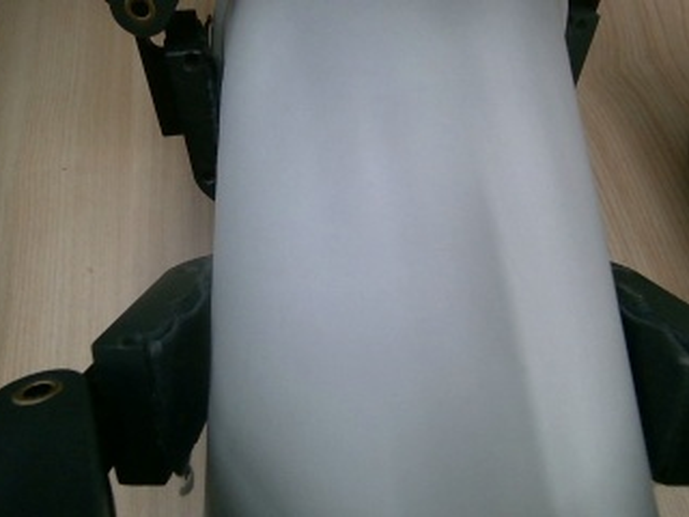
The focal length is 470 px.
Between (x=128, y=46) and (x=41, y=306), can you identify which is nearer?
(x=41, y=306)

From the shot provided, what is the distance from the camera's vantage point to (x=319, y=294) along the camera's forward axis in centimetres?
6.5

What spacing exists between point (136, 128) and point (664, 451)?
226mm

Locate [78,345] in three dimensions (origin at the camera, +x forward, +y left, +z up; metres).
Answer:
(0.184, 0.103, -0.034)

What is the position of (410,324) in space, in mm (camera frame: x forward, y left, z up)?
(62, -9, -9)

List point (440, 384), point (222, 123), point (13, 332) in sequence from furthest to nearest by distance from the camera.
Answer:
point (13, 332), point (222, 123), point (440, 384)

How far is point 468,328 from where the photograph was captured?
6.2cm

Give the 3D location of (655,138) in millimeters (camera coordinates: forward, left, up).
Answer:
(190, -129, 50)

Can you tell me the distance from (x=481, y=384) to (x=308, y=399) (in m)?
0.023

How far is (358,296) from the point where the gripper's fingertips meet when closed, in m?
0.049

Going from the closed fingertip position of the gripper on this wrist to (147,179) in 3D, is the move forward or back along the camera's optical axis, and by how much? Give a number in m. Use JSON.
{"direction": "forward", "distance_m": 0.095}

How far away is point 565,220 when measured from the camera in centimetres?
6.9

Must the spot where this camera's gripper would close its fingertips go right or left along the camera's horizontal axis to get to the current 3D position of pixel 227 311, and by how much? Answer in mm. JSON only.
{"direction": "left", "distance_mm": 30}

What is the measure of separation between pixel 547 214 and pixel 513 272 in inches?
0.44

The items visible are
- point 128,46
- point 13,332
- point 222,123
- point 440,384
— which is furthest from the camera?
point 128,46

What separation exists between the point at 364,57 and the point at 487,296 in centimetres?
4.0

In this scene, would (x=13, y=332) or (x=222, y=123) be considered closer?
(x=222, y=123)

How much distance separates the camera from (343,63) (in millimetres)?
71

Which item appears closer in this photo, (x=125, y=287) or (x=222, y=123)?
(x=222, y=123)

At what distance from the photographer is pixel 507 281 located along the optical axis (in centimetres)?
6.4

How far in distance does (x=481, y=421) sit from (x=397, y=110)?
0.045 m

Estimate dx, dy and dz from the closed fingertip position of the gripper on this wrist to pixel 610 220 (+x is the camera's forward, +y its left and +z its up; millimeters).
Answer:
(67, -92, 21)

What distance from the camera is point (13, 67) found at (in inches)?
9.46

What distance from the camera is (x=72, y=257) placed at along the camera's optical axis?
19.8 centimetres

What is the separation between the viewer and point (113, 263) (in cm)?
19.5

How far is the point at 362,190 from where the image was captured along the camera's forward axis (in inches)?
2.62

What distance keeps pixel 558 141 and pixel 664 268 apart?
0.133 metres
